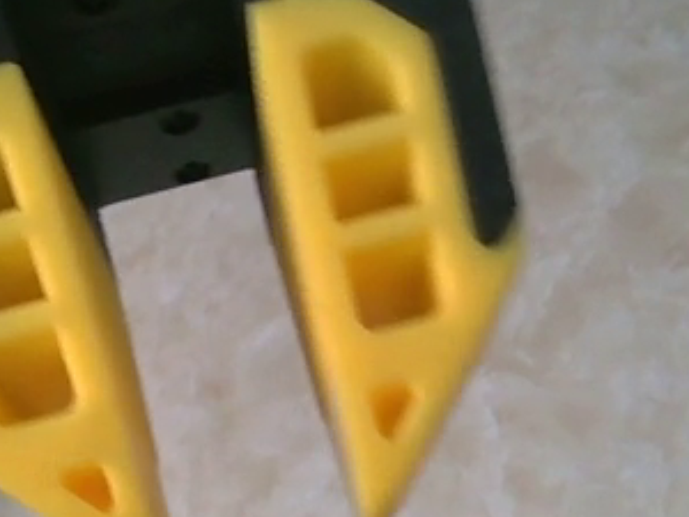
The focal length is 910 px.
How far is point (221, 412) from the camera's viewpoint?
0.543 meters

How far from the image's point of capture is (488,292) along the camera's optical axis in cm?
10.9

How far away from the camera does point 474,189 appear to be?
111 millimetres

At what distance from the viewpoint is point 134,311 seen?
2.072 ft

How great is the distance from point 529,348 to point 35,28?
16.14 inches

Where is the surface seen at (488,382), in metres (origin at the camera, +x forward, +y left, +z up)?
(0.498, -0.077, -0.068)

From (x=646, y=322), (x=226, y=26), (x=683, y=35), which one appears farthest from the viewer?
(x=683, y=35)

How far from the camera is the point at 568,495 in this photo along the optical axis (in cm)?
43.9

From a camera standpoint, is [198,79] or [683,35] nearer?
[198,79]

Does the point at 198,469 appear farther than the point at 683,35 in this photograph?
No

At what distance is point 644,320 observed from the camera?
0.494m

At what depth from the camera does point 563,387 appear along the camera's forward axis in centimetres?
48.1

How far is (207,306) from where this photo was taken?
61.0 centimetres

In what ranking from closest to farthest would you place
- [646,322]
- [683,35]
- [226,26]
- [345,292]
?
1. [345,292]
2. [226,26]
3. [646,322]
4. [683,35]

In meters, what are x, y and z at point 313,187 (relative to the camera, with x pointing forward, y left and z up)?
(0.108, 0.004, 0.008)

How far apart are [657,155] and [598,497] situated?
0.230 m

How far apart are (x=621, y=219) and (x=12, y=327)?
19.13 inches

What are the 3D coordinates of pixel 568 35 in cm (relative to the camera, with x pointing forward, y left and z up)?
(67.4, -15.4, 15.3)

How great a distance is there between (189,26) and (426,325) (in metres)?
0.063

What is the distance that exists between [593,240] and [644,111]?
0.106 m

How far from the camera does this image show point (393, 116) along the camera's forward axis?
111 mm

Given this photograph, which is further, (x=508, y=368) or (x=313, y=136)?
(x=508, y=368)

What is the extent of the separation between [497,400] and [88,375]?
0.407 m
